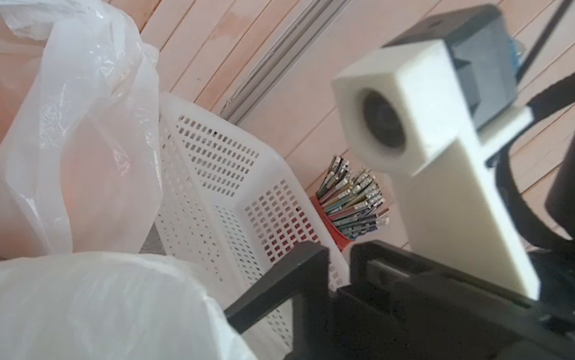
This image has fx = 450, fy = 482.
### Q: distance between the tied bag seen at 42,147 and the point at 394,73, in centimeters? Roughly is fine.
About 25 centimeters.

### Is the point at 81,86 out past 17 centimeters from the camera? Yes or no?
Yes.

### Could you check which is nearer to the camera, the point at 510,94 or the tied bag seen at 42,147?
The point at 510,94.

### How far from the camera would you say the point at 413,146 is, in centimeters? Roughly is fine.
About 11 centimeters.

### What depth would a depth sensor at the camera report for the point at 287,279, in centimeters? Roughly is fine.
About 16 centimeters.

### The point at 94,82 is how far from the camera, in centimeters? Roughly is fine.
About 31 centimeters.

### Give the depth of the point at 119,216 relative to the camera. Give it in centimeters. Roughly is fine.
About 34 centimeters.

